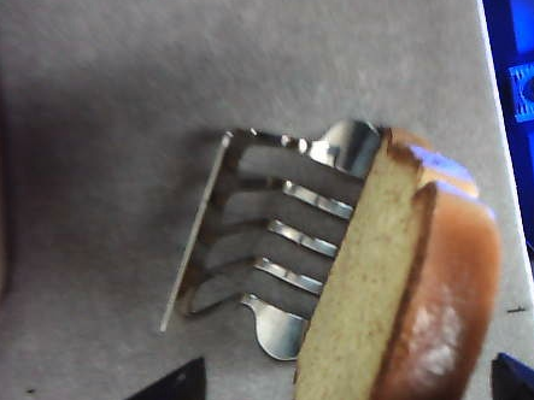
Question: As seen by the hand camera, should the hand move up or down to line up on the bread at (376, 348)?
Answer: up

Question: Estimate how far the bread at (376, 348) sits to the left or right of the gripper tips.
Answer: right: 0.2 inches

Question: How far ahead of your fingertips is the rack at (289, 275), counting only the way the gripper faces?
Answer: roughly 4.9 inches

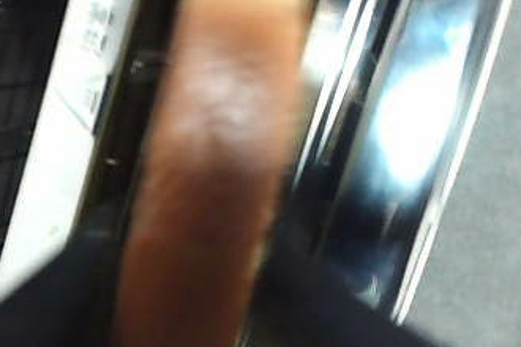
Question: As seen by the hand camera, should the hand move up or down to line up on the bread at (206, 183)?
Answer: up

